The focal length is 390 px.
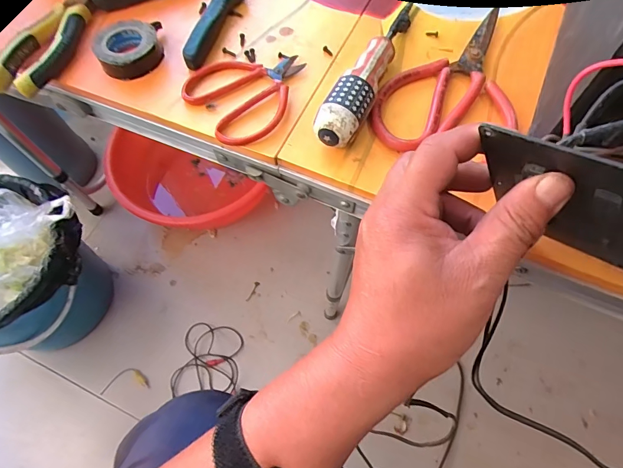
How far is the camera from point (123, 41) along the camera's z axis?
0.331 metres

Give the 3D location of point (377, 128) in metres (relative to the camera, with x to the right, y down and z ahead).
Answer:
(0.051, -0.081, 0.303)

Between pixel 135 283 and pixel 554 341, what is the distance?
859 mm

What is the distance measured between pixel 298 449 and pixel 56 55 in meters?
0.360

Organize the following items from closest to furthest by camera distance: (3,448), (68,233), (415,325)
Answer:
(415,325) → (68,233) → (3,448)

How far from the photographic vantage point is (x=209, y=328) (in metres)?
0.784

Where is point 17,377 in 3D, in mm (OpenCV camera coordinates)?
(-543, 265, 727)

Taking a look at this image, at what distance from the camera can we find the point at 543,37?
35.1 centimetres

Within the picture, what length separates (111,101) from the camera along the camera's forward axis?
0.339 m

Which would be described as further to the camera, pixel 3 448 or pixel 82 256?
pixel 3 448

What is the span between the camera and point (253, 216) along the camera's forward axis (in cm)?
88.0

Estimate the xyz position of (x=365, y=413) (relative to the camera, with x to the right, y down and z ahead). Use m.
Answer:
(0.026, 0.086, 0.189)

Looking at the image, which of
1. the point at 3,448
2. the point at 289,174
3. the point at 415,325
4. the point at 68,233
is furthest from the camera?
the point at 3,448

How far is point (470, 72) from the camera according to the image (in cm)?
32.6

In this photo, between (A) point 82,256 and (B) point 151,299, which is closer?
(A) point 82,256

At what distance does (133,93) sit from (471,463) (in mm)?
754

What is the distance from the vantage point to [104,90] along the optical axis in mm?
335

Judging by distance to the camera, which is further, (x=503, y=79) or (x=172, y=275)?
(x=172, y=275)

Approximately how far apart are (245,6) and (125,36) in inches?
4.58

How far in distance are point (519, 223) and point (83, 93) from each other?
35.9 centimetres

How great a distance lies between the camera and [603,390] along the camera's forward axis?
2.390 feet

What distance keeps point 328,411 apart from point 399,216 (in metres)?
0.100

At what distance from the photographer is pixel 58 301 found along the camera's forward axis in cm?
65.1
